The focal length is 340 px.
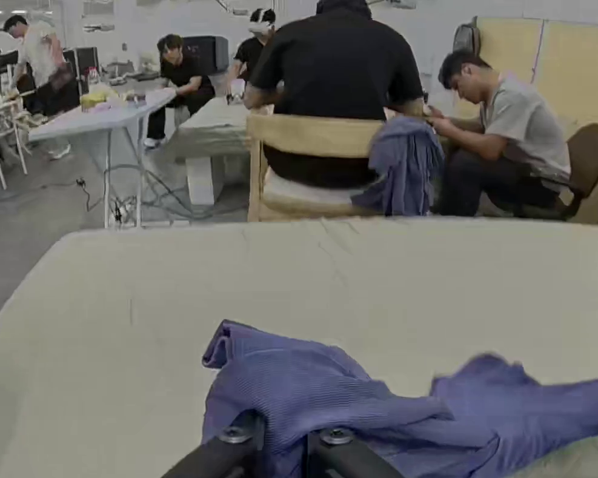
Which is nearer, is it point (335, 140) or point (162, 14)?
point (335, 140)

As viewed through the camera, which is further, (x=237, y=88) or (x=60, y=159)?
(x=60, y=159)

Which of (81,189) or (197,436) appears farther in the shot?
(81,189)

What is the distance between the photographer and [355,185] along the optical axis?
1091 mm

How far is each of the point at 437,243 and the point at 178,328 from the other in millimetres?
595

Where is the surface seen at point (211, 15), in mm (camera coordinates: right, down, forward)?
(-1762, -4665, 6077)

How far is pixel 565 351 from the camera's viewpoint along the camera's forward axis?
48.3 cm

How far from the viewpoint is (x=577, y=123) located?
1539 millimetres

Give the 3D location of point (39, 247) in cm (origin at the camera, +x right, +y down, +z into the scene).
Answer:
(-148.1, 2.5, 161.2)

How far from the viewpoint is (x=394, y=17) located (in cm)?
620.8

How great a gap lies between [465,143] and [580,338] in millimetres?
995

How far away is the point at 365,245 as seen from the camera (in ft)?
2.472

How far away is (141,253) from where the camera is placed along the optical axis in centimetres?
70.1

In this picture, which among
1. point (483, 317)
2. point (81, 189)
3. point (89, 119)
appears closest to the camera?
point (483, 317)

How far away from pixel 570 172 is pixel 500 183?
0.388m

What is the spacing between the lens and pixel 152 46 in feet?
20.370

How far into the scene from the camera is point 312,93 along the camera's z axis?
3.121 feet

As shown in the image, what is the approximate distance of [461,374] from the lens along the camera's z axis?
430 millimetres

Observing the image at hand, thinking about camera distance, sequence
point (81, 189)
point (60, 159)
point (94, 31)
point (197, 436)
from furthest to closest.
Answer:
point (94, 31) > point (60, 159) > point (81, 189) > point (197, 436)

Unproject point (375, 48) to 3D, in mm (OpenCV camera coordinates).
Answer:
(230, -576, 929)

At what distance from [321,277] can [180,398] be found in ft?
1.123

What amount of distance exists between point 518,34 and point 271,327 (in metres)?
2.764

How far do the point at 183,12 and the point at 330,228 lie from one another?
7400 millimetres
